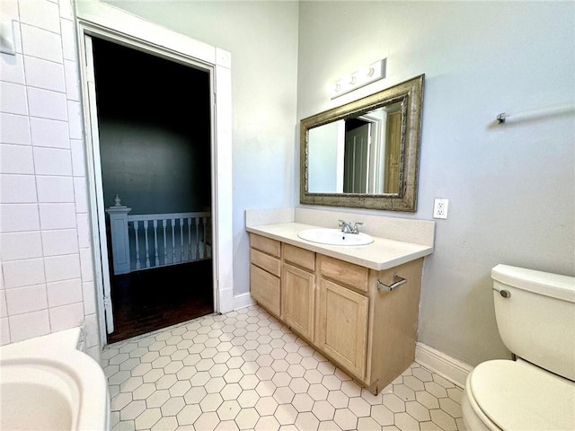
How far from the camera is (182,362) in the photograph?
153 cm

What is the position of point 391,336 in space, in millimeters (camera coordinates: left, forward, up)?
(-569, 1314, -663)

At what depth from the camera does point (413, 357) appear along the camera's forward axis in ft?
5.03

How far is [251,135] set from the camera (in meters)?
2.11

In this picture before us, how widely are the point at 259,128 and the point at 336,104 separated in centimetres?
69

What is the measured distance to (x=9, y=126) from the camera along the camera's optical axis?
92 centimetres

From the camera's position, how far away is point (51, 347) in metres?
0.93

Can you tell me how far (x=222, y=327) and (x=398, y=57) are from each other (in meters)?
2.30

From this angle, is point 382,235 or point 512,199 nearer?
point 512,199

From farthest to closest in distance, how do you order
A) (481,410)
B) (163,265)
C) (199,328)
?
1. (163,265)
2. (199,328)
3. (481,410)

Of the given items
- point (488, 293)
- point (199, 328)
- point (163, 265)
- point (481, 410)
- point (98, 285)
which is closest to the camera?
point (481, 410)

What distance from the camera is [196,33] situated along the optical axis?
1772mm

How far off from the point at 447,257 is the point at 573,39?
1.05 meters

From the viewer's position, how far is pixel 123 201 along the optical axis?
11.6 ft

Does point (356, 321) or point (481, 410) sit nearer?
point (481, 410)

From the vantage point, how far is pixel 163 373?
144 centimetres

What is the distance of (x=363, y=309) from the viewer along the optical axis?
1217 millimetres

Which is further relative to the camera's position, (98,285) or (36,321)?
(98,285)

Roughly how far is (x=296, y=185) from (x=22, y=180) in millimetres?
1837

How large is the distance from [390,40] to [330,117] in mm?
616

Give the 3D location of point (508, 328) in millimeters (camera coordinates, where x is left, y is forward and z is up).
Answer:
(-955, 1033, -486)

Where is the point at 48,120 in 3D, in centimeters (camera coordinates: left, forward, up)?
(99, 99, 39)

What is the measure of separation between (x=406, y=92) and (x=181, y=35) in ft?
5.15
